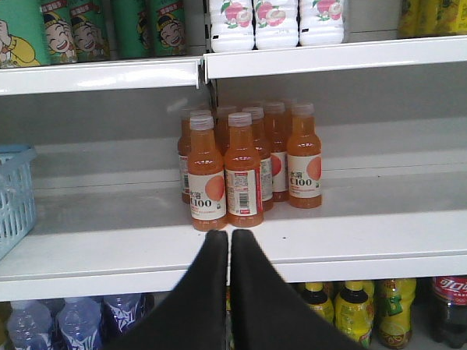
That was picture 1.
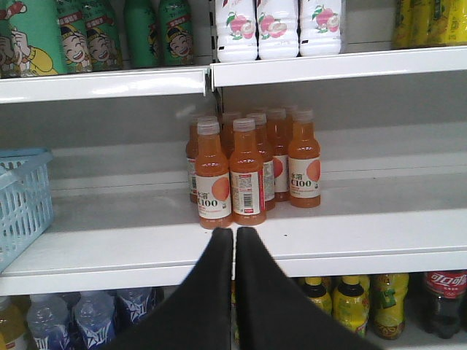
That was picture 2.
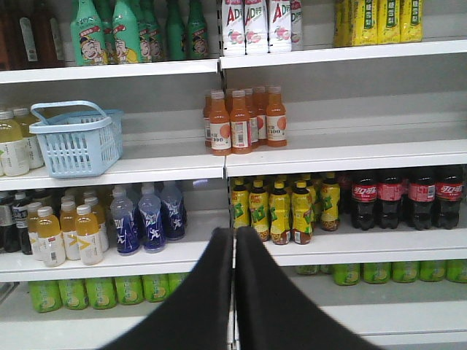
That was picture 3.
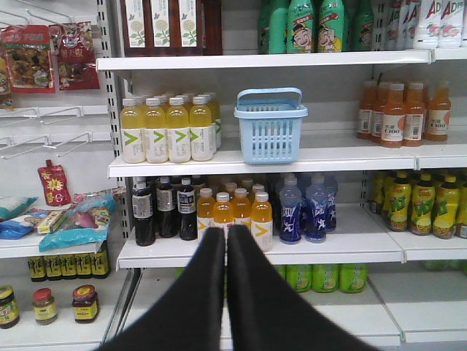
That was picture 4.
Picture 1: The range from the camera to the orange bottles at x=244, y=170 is 64.5 cm.
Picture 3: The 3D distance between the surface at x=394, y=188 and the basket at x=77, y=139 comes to 96.9 cm.
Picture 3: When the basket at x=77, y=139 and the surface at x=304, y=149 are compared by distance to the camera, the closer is the basket at x=77, y=139.
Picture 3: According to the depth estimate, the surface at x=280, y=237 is 114.7 cm from the camera.
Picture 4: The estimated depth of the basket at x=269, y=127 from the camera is 96.0 cm.
